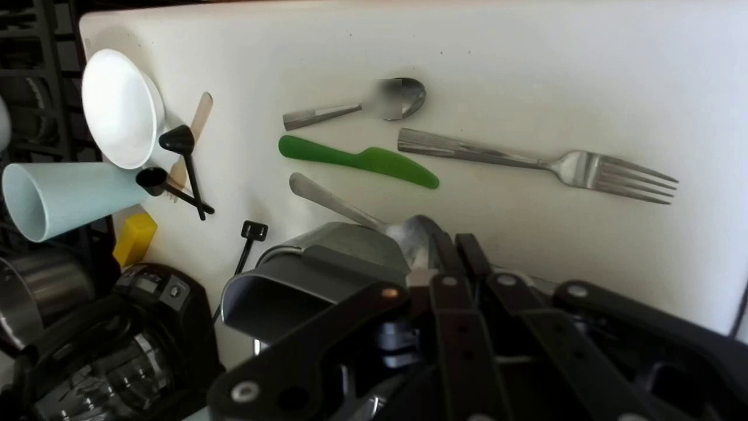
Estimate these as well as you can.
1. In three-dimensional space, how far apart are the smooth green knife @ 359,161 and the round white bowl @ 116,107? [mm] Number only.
341
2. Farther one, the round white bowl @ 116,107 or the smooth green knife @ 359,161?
round white bowl
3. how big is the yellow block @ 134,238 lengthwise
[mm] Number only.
90
